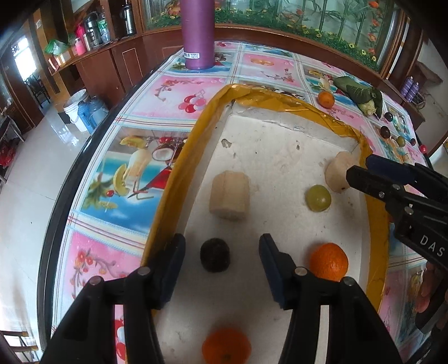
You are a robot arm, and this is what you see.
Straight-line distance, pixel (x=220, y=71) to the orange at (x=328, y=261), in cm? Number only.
34.4

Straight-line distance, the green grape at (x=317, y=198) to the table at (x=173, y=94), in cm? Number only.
24.6

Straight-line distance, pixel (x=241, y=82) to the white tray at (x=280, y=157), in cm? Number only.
17.2

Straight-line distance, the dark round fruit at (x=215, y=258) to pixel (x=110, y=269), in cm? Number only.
10.1

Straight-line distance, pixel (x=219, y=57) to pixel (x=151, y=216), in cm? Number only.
37.8

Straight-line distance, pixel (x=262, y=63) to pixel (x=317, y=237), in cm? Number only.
37.1

